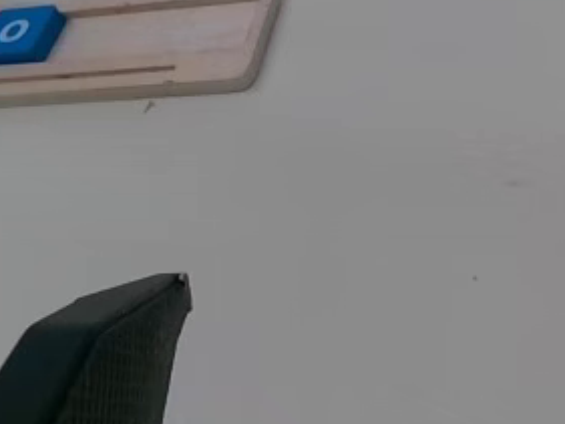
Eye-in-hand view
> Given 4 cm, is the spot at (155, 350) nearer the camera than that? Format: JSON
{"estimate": false}
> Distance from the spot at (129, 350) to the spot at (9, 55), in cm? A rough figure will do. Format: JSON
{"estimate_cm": 30}
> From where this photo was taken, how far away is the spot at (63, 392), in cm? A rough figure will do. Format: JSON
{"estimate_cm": 7}
